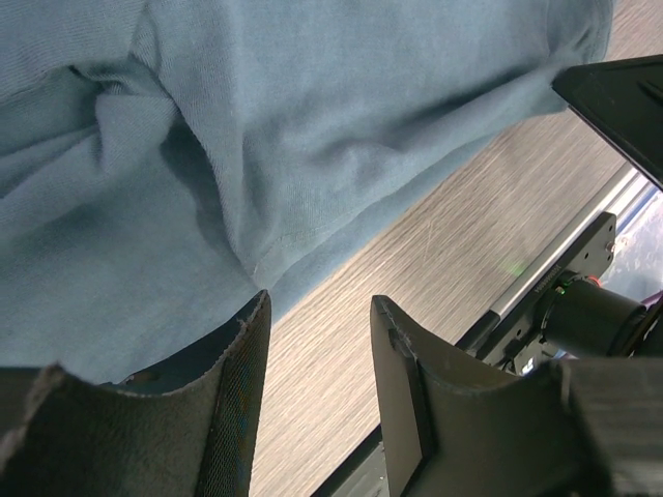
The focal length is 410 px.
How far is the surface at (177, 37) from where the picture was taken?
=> That's 4.4 inches.
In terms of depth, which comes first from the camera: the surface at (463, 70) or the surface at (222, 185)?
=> That's the surface at (222, 185).
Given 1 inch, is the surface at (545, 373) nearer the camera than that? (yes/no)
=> No
